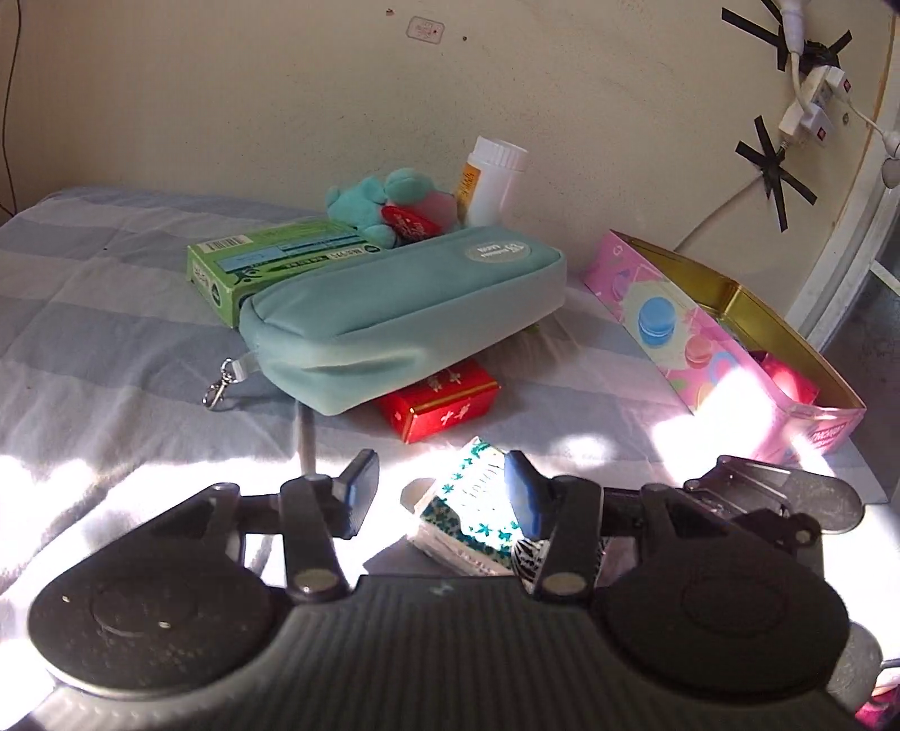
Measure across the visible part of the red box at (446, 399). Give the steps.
Real size ≈ 5.9 cm
Endpoints: (390, 424), (494, 379)
Size in pixels = √((494 - 390)² + (424 - 379)²) = 113 px
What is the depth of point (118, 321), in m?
0.20
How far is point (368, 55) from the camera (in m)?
0.31
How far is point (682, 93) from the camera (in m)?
0.35
